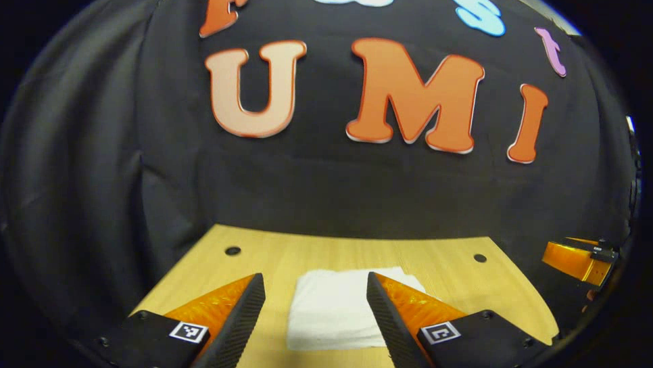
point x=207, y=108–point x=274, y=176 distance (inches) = 12.3
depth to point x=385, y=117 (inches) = 19.6
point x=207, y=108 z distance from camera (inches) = 20.9
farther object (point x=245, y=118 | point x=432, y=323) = point x=245, y=118
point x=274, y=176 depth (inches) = 24.1
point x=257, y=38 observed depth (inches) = 16.8
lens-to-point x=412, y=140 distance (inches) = 20.4
